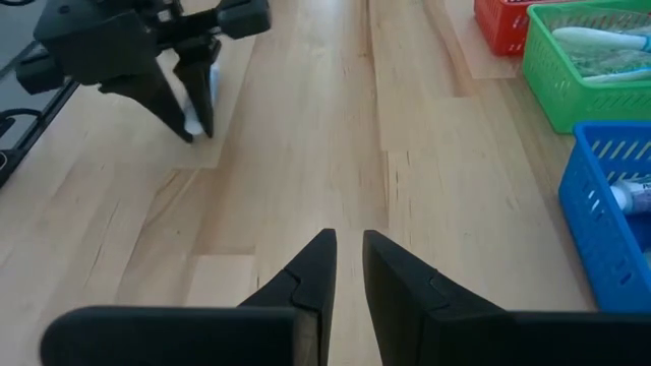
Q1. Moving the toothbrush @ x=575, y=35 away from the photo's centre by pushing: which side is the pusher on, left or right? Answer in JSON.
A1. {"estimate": "left"}

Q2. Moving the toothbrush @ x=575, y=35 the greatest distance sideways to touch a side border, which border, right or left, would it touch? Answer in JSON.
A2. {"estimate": "left"}

